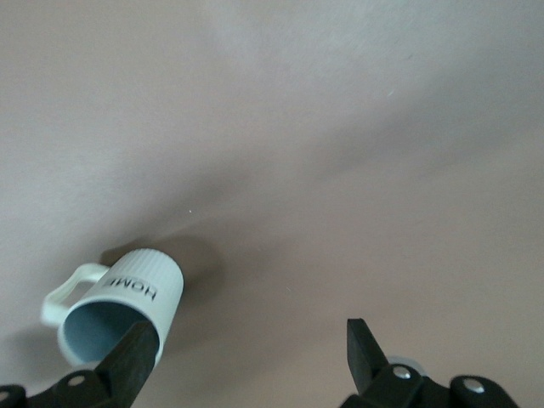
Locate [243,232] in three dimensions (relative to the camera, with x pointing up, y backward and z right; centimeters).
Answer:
(-2.8, -34.3, -3.2)

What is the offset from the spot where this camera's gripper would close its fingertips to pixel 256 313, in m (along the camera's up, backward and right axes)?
(-0.063, -0.209, -0.009)

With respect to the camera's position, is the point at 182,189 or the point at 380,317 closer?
the point at 182,189

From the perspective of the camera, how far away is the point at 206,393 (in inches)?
15.90

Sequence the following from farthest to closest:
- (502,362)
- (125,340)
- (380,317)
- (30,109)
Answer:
(502,362) > (380,317) > (30,109) > (125,340)

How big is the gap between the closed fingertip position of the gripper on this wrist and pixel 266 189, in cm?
18.3

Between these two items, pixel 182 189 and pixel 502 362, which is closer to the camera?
pixel 182 189

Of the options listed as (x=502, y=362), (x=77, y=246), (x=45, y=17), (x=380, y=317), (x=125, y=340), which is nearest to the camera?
(x=125, y=340)

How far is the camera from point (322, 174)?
1.077 ft

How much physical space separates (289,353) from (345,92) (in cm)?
29.9

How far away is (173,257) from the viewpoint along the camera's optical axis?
1.142 feet

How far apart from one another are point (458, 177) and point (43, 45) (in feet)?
1.340

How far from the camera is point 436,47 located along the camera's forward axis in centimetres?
29.8

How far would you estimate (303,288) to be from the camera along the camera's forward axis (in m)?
0.367

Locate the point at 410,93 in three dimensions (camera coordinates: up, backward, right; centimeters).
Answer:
(10.6, -30.9, 12.8)

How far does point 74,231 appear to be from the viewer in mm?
334

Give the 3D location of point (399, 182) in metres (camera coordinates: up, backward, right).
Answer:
(0.023, -0.334, 0.128)

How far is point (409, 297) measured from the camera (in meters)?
0.375

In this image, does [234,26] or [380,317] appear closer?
[234,26]

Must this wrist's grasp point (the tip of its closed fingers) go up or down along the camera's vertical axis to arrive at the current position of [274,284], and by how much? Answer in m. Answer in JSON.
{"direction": "down", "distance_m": 0.027}

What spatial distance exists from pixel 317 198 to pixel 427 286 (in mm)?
169

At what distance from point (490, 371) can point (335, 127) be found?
370 millimetres

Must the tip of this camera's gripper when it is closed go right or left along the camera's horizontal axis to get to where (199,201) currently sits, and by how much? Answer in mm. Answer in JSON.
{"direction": "left", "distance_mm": 64}

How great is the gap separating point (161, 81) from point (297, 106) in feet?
0.411

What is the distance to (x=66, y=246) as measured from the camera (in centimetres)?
33.8

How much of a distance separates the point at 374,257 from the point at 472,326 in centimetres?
16.1

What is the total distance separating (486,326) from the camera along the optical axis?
1.289ft
